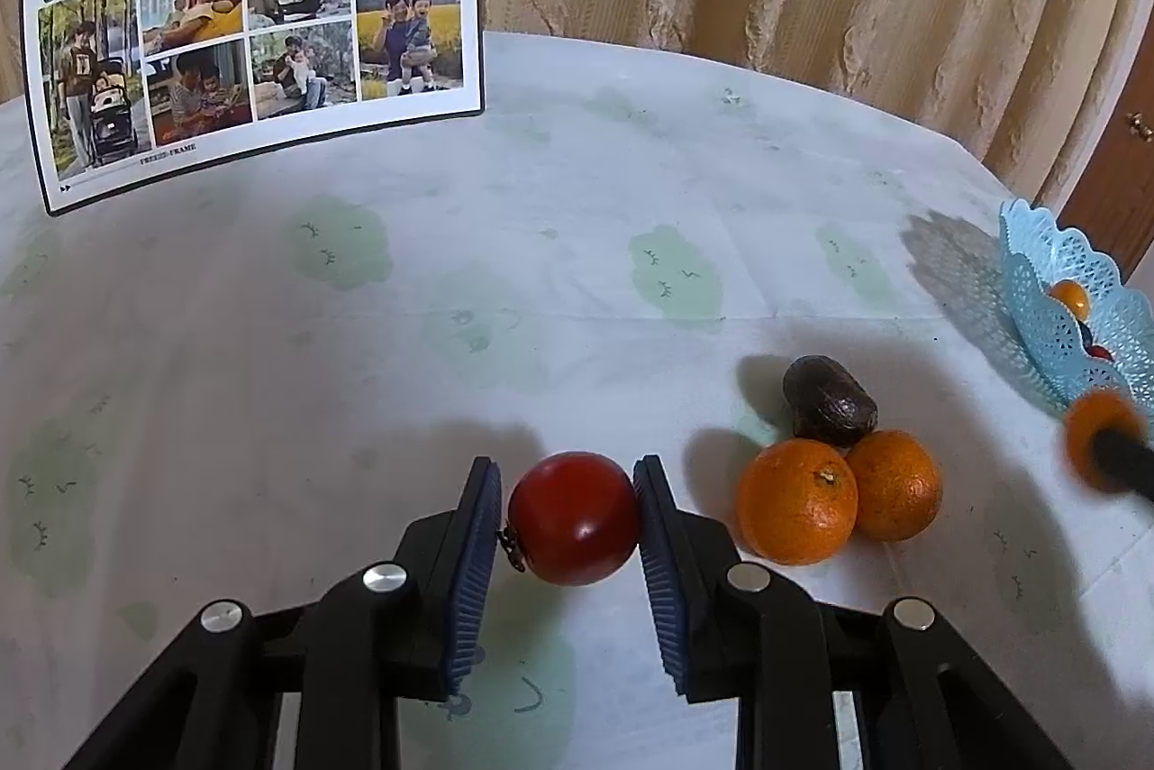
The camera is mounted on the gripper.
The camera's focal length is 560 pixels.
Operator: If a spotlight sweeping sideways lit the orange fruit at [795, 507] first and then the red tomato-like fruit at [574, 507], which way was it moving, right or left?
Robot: left
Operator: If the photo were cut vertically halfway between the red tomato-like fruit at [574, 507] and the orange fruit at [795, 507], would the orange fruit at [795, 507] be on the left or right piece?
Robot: right
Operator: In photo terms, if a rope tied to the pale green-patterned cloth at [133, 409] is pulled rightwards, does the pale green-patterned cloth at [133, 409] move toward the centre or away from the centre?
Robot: toward the centre
